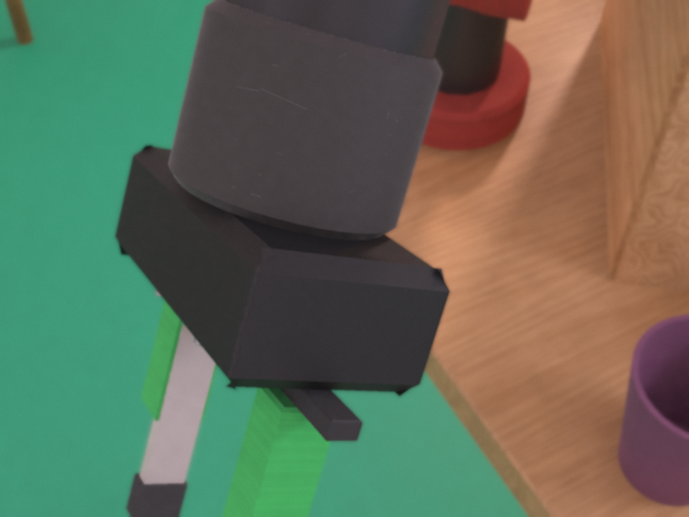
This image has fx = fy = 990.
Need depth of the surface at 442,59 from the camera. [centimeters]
65.4 centimeters

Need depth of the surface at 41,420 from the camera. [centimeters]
124.7 centimeters

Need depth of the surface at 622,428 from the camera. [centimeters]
51.6 centimeters

